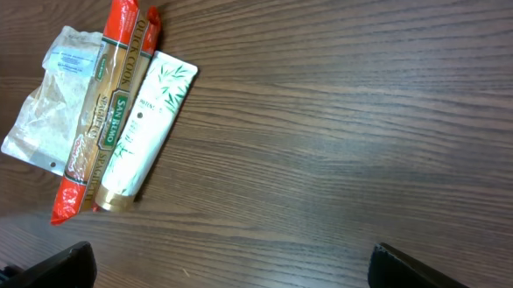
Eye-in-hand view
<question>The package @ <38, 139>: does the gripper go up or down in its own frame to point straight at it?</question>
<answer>down</answer>
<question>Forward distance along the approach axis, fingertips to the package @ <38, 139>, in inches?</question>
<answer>12.9 in</answer>
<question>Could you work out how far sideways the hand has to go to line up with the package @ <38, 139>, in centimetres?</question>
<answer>29.4 cm left</answer>
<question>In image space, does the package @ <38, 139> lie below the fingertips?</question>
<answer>no</answer>
